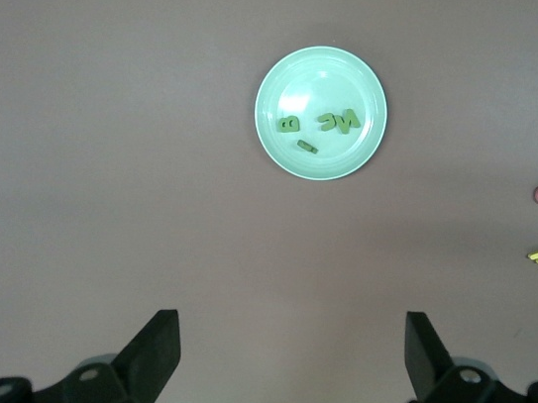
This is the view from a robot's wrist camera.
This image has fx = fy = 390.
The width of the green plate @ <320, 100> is 20.0 cm.
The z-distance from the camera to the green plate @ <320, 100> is 59.8 cm.
